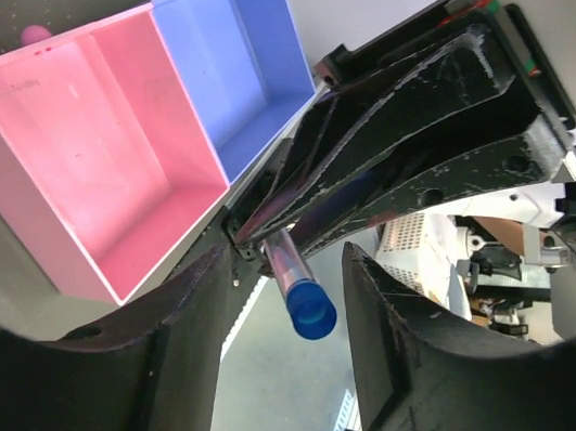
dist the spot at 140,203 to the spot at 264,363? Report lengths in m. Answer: 0.286
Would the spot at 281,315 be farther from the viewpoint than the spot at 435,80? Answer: Yes
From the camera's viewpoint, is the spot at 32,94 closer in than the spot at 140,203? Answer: Yes
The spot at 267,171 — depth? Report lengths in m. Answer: 0.560
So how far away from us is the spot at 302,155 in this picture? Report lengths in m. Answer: 0.198
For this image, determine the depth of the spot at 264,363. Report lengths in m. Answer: 0.558
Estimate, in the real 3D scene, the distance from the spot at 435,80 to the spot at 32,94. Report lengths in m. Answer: 0.292
